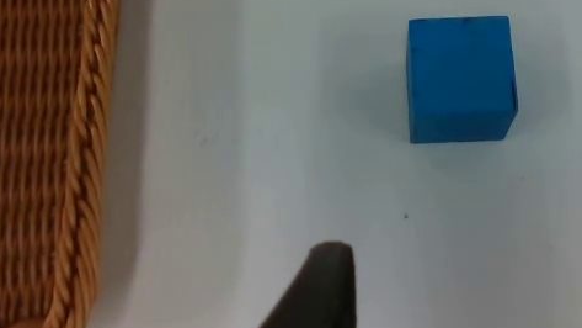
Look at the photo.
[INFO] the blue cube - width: 0.050 meters
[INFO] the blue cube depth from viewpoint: 0.352 meters
